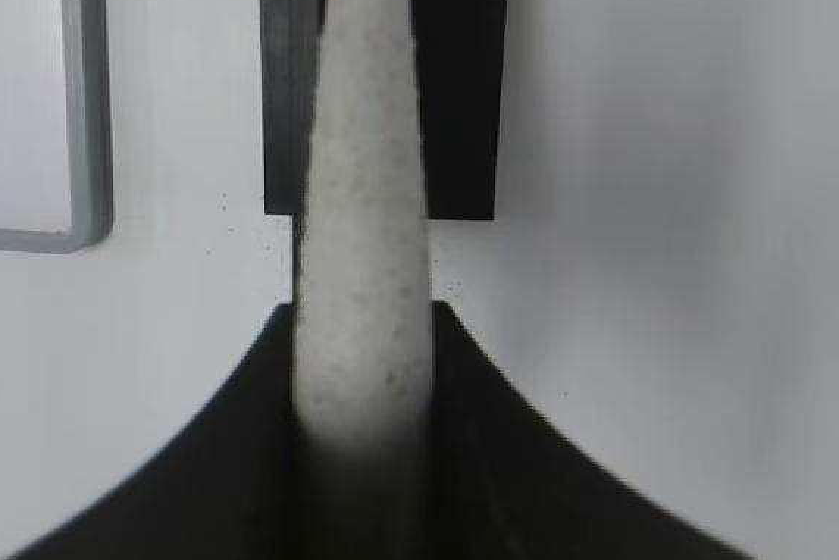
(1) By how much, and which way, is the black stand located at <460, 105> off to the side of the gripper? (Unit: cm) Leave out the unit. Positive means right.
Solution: 3
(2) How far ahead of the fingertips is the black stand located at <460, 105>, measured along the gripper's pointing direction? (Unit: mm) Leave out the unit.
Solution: 132
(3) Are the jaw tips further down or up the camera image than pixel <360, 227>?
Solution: Down.
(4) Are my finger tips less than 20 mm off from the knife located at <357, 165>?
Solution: No.
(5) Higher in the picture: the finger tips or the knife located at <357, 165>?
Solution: The knife located at <357, 165>.
